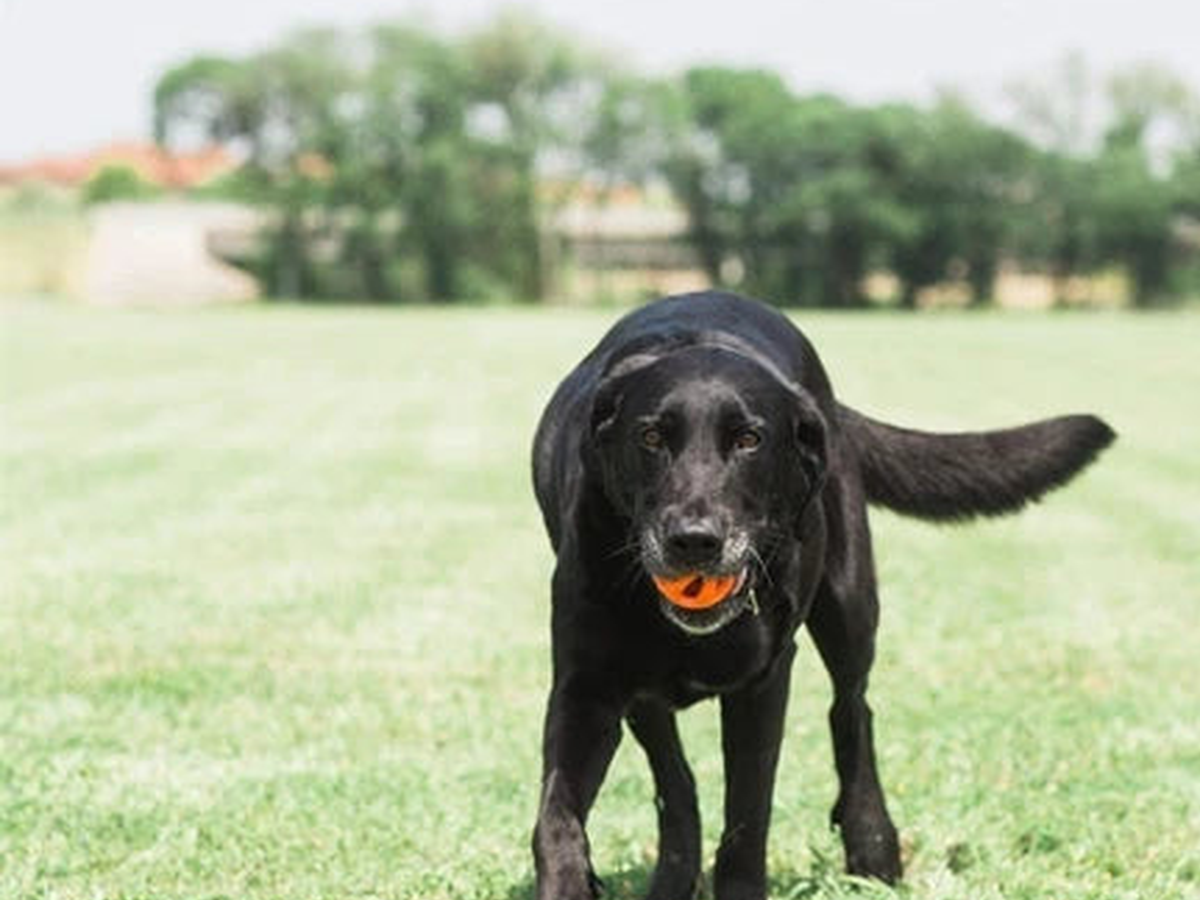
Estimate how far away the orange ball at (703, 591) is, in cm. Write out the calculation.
Edge pixels: (654, 586), (742, 584)
Real span: about 17.2 cm
Span in the image = sqrt((742 - 654)^2 + (586 - 584)^2) = 88 px
Focal length: about 1990 px
Distance = focal length * real span / span in the image = 1990 * 17.2 / 88 = 389.0 cm
